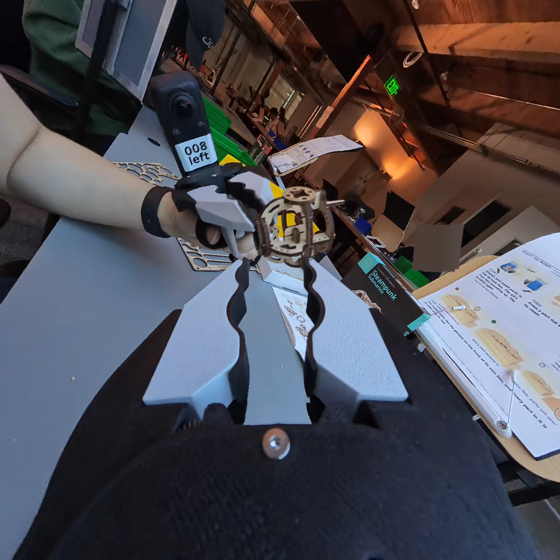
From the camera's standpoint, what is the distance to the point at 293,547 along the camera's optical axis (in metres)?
0.038

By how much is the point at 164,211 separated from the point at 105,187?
0.082 metres

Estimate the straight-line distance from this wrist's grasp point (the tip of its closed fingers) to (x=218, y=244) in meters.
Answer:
0.097

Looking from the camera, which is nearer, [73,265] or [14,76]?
[73,265]

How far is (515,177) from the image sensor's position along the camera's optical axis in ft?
12.717

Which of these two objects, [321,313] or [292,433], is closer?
[292,433]

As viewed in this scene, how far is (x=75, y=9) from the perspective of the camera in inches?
29.26

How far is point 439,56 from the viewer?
155.27 inches

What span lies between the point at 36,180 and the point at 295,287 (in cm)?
44.8

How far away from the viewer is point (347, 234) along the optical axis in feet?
8.021

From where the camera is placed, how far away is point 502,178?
4007mm

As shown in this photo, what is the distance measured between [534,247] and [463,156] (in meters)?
5.668

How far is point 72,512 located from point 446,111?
22.366 feet

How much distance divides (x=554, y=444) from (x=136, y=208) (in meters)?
0.658

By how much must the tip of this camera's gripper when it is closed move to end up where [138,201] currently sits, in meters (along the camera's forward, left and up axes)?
(0.151, 0.181, 0.088)

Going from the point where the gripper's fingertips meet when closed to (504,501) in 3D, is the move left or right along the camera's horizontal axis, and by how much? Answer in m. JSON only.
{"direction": "right", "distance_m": 0.045}

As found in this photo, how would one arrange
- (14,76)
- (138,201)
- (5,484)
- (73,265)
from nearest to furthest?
(5,484), (73,265), (138,201), (14,76)

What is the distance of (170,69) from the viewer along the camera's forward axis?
35.71 inches

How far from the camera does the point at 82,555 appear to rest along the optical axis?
37 millimetres

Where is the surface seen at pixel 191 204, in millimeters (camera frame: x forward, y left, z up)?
(193, 73, 62)

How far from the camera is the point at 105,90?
2.811 feet

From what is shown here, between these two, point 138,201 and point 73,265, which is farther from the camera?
point 138,201

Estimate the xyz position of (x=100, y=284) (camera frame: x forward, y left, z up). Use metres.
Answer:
(0.272, 0.207, -0.005)

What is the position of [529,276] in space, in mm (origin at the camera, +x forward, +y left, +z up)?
(441, -469, 7)

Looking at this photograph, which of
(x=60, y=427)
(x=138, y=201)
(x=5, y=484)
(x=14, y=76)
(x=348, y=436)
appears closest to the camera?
(x=348, y=436)

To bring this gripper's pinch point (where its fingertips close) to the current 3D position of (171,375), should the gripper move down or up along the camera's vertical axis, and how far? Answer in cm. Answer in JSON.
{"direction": "down", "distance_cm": 4.1}

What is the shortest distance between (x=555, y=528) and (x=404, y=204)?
133.00 inches
